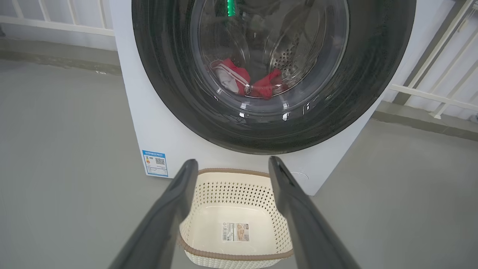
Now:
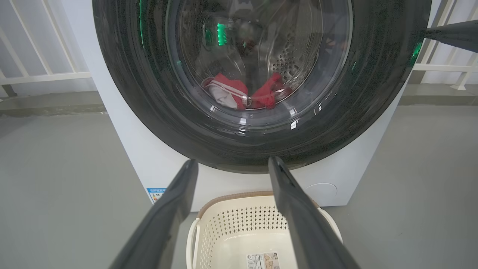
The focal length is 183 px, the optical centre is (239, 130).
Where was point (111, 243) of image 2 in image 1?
[99, 195]
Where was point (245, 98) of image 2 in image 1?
[247, 86]
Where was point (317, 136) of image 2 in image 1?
[301, 130]
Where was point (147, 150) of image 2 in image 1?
[150, 115]
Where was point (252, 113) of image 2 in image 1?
[250, 100]
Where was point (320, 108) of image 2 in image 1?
[308, 107]
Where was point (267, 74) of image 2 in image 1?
[269, 67]
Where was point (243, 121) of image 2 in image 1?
[243, 106]
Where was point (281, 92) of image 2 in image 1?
[278, 86]
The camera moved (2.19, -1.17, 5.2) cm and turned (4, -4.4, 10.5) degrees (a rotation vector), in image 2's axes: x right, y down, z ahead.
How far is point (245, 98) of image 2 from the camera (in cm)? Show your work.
Match in image 1: (247, 86)
Lens distortion: small
Without the rotation = (247, 86) rotated by (-4, 4.4, -10.5) degrees = (254, 97)
Shift in x = 254 − 245 = 9 px, too small to triangulate
Depth by eye ≈ 41.7 cm
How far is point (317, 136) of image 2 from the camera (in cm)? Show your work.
Match in image 1: (301, 130)
Lens distortion: small
Without the rotation = (301, 130) rotated by (-4, 4.4, -10.5) degrees = (317, 130)
Shift in y = 130 − 136 = -6 px, too small to triangulate
Depth by eye ≈ 33.8 cm
